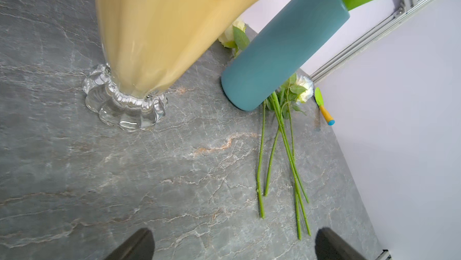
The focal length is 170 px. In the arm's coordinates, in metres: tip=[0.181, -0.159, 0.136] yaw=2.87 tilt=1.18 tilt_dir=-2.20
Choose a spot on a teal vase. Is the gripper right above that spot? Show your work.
Teal vase: at (305, 23)
Where the gripper would land: (152, 247)
Gap right in the picture ≈ 0.089 m
Gap up in the picture ≈ 0.247 m
Picture right, in the arm's axes = (cos(yaw), sin(yaw)) = (cos(2.87), sin(2.87)) = (-0.963, 0.268)
Picture up, in the arm's axes = (-sin(yaw), cos(yaw)) = (-0.268, -0.963)
Move = gap right × picture right + gap up × picture up = 0.089 × (-0.963, 0.268) + 0.247 × (-0.268, -0.963) = (-0.152, -0.214) m
Goal = tip + move = (0.181, -0.159) + (-0.152, -0.214) = (0.029, -0.373) m
Length of the move = √((-0.152)² + (-0.214)²) = 0.262 m
Lined up (within 0.02 m)? 0.262 ≥ 0.02, so no
